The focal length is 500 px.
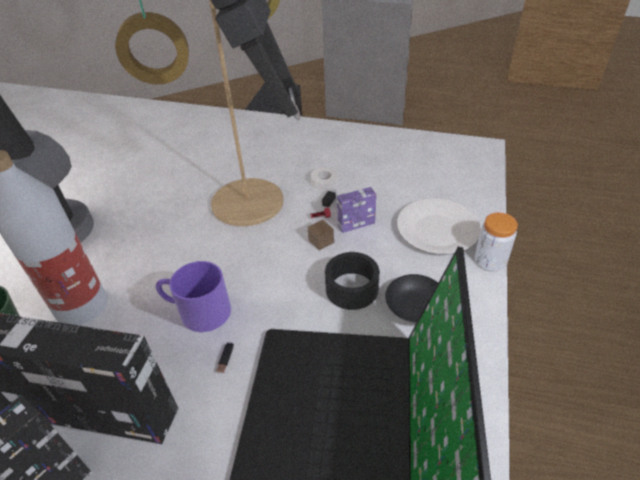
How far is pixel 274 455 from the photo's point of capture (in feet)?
2.23

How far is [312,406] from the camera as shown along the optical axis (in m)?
0.73

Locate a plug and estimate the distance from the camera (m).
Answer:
[225,357], 0.801 m

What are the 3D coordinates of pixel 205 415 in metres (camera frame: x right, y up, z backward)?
(-0.166, -0.256, -0.742)

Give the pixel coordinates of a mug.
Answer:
[194, 286]

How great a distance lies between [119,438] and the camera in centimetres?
72.4

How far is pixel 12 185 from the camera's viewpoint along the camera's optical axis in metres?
0.70

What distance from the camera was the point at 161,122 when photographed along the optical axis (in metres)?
1.36

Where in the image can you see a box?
(60, 372)

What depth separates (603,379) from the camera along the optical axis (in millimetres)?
1731

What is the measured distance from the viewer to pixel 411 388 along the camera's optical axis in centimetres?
72.7

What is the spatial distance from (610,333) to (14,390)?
1.94 m

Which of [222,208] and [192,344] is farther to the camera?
[222,208]

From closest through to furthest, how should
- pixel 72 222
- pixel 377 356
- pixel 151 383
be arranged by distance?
pixel 151 383 → pixel 377 356 → pixel 72 222

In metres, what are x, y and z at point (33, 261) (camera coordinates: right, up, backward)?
(-0.421, -0.032, -0.766)

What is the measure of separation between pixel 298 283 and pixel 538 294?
4.796 ft

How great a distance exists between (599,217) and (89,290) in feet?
7.56

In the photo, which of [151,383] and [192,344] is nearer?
[151,383]

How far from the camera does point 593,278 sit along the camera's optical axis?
2.07 m

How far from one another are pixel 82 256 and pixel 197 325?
0.21m
